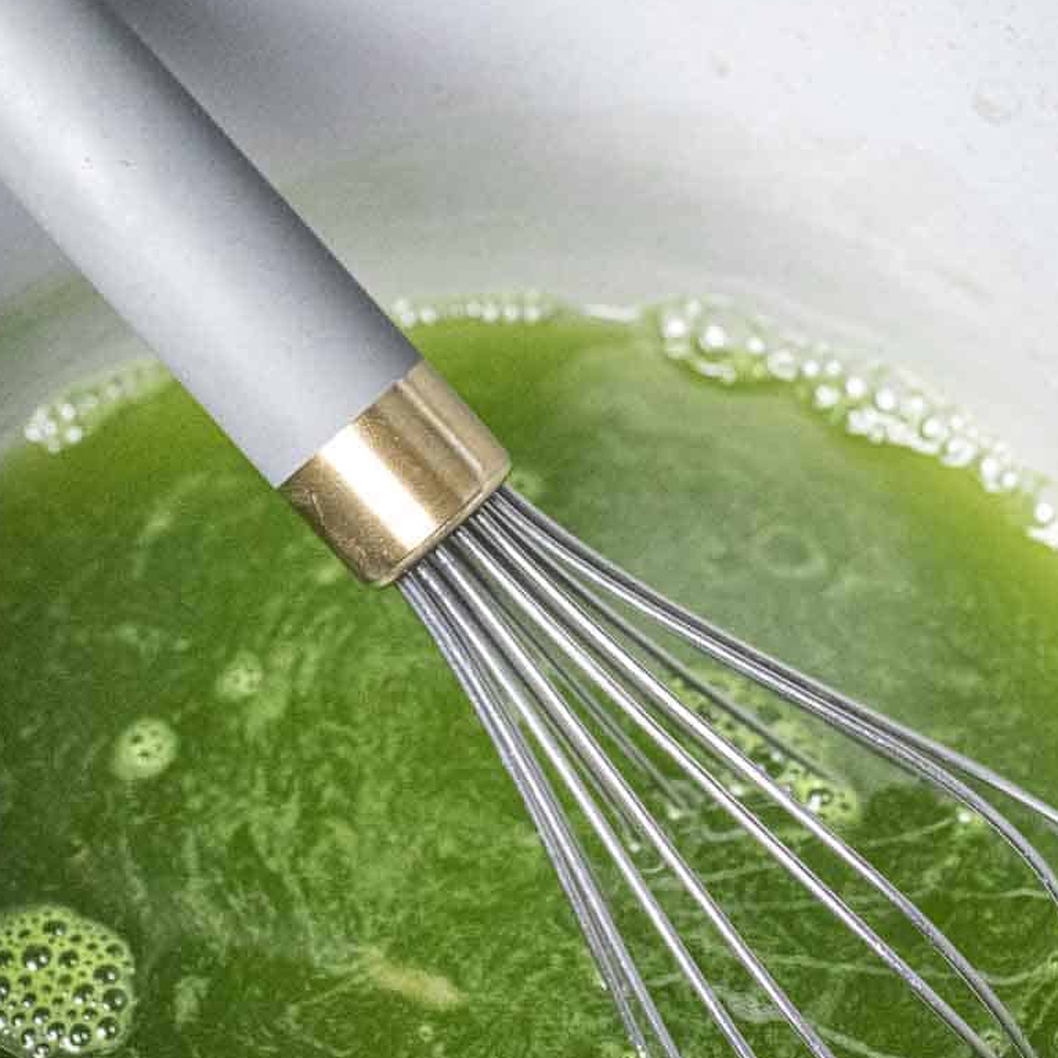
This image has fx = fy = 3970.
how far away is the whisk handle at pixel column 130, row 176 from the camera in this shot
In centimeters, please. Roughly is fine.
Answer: 54 centimeters
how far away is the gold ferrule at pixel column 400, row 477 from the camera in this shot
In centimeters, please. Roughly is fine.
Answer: 53 centimeters
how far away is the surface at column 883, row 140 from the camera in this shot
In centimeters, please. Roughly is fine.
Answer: 62 centimeters
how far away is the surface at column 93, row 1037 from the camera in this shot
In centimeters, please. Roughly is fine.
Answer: 57 centimeters
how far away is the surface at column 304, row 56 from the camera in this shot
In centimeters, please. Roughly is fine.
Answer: 62 centimeters
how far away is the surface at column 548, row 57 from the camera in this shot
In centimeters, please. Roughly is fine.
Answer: 63 centimeters
